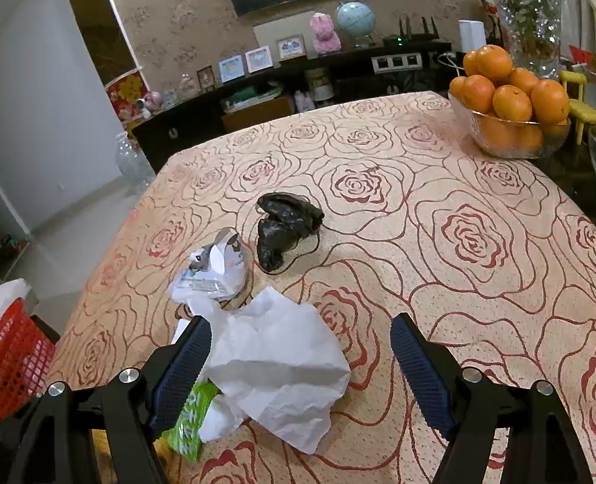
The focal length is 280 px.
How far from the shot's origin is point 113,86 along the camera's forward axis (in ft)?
4.727

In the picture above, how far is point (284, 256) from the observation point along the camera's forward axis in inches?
10.39

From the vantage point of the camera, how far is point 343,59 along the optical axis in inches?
42.46

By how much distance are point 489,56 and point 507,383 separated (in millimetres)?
335

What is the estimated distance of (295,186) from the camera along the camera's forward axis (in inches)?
13.91

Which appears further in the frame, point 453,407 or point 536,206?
point 536,206

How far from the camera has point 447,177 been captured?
11.20 inches

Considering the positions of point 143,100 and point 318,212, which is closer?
point 318,212

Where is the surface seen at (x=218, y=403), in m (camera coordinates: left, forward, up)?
(0.051, 0.154, -0.103)

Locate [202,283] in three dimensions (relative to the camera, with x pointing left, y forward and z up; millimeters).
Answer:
(82, 230, -35)

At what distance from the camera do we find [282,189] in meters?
0.356

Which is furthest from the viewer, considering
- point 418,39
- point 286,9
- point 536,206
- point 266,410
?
point 286,9

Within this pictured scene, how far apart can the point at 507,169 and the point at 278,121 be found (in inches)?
18.67

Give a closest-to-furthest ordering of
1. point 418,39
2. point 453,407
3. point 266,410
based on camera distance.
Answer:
point 453,407
point 266,410
point 418,39

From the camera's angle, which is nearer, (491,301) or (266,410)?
(266,410)

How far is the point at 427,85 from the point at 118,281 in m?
1.363

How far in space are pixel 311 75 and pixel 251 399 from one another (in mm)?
1487

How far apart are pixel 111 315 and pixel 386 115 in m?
0.529

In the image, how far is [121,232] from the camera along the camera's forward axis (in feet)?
1.376

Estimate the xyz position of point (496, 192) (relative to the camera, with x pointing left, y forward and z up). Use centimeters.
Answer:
(-21.2, 24.4, 5.5)

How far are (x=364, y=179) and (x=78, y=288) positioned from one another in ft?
4.927

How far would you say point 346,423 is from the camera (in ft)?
0.465

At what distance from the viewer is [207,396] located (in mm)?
158
